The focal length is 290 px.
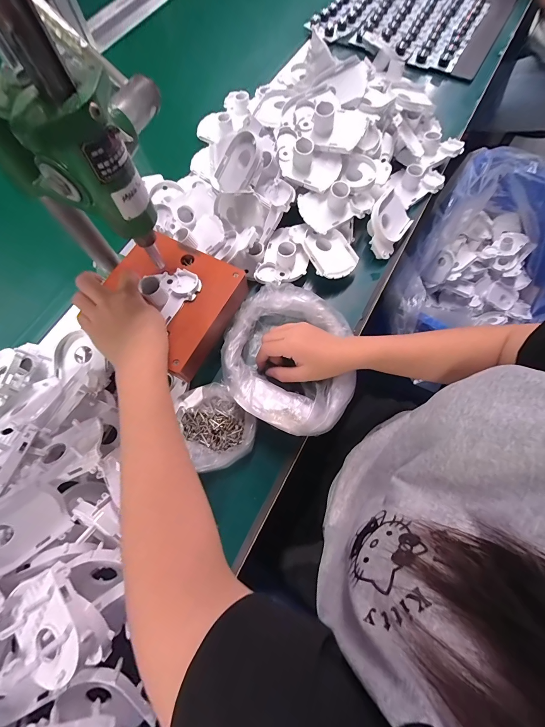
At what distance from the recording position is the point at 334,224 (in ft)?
1.391

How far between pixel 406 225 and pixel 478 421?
34.1cm

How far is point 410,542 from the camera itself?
214 millimetres

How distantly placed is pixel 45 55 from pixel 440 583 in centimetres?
38.1

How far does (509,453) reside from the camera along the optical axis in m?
0.212

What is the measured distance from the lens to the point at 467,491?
23.6 cm

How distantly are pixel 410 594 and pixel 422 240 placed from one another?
648mm

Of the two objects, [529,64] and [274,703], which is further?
[529,64]

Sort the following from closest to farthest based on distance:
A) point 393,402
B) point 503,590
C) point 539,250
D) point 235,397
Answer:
point 503,590
point 235,397
point 393,402
point 539,250

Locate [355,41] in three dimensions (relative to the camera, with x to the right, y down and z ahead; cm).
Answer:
(17.1, -66.0, 60.5)

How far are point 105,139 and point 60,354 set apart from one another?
0.283 metres

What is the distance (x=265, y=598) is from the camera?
0.663 ft

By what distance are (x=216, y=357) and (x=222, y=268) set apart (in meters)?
0.113

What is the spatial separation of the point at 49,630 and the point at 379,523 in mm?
282

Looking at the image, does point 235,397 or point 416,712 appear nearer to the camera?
point 416,712

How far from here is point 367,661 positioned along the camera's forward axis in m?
0.168

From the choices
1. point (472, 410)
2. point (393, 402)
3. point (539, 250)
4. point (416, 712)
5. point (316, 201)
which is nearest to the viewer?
point (416, 712)

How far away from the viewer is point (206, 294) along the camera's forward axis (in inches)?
14.14

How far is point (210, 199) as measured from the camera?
454 mm

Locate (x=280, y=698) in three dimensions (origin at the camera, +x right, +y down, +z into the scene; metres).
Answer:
(0.004, 0.174, 0.153)

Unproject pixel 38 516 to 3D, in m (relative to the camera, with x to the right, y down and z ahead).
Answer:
(-0.222, 0.146, 0.280)

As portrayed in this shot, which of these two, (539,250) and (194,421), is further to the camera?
(539,250)

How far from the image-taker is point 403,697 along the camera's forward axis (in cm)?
14.0
